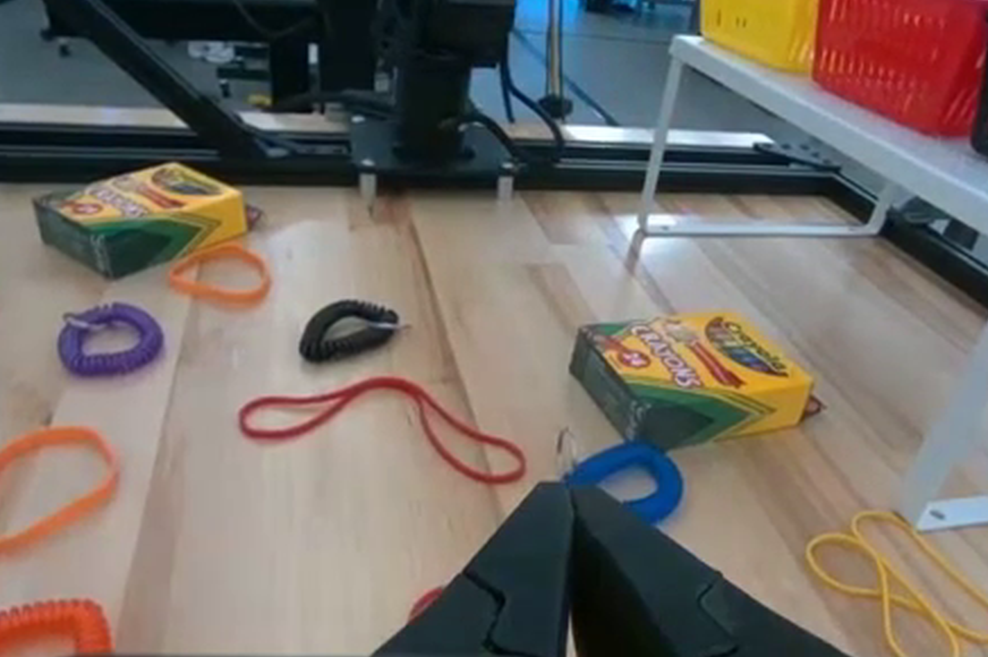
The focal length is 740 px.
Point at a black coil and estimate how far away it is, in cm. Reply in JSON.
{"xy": [320, 347], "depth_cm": 37.3}
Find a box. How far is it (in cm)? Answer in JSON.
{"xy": [687, 379], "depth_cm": 34.6}
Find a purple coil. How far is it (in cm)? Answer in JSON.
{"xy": [98, 365], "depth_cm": 34.4}
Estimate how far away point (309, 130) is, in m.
0.629
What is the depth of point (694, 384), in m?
0.345
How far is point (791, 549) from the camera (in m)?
0.301
